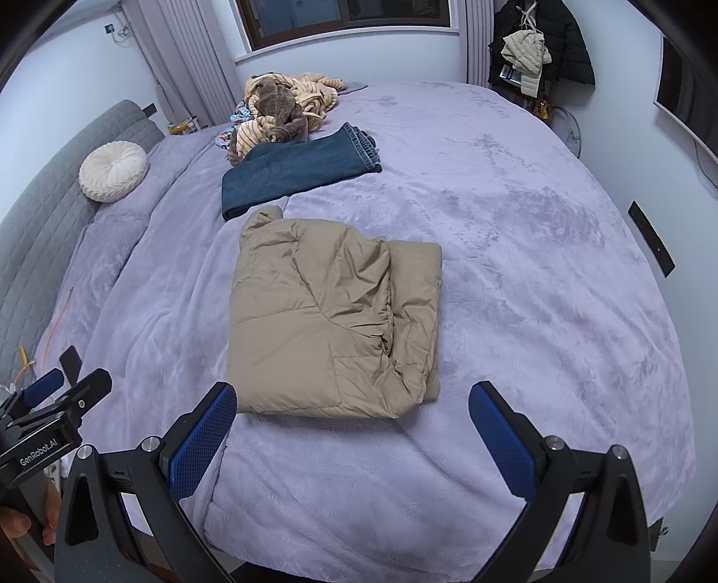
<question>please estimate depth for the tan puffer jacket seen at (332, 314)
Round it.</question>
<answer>33 cm</answer>
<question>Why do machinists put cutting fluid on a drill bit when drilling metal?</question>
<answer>It cools and lubricates the bit, so it cuts more cleanly and lasts longer.</answer>
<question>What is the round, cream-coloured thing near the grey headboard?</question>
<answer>It is a round cushion.</answer>
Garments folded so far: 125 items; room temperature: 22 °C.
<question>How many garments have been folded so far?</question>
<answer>So far, 125 items have been folded.</answer>
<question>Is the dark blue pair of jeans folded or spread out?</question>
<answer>Folded</answer>
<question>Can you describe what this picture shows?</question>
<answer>A gripper is held over a bed with a pale purple cover, on which lie a folded tan padded garment, blue jeans and a heap of striped and brown fabric.</answer>
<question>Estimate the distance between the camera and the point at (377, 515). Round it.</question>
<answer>27 cm</answer>
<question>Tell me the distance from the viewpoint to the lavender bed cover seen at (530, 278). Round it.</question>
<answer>40 cm</answer>
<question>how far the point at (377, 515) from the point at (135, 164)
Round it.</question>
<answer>149 cm</answer>
